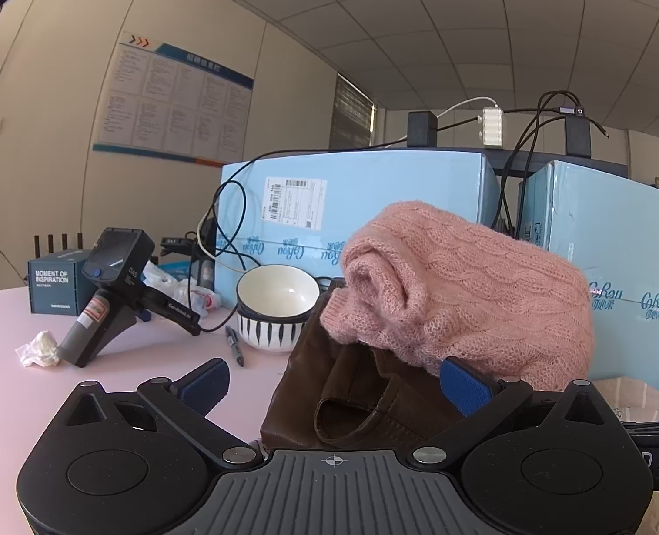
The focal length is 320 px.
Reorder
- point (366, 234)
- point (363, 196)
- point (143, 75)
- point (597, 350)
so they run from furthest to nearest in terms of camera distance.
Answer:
point (143, 75) → point (363, 196) → point (597, 350) → point (366, 234)

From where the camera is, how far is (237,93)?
2.106 m

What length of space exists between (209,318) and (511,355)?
18.72 inches

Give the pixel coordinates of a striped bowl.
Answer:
[276, 308]

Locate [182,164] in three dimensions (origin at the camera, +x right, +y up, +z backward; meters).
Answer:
(-0.937, 0.665, -1.847)

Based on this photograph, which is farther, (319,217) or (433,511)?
(319,217)

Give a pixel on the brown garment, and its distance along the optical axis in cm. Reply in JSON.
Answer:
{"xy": [361, 400], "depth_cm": 18.6}

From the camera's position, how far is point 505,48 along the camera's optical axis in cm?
204.7

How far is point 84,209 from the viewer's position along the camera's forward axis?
4.397 feet

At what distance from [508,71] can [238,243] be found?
327.8 cm

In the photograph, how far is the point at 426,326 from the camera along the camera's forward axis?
0.610 ft

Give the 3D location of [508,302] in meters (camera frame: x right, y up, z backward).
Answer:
(0.138, -0.026, -0.224)

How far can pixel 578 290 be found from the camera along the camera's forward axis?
205 mm

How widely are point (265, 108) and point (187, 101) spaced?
76.3 centimetres

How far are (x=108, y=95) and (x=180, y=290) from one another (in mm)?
1600

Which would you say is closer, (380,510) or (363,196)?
(380,510)

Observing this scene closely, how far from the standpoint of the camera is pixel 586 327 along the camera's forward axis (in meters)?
0.180

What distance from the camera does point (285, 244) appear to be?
0.509 meters

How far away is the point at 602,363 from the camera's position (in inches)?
10.44
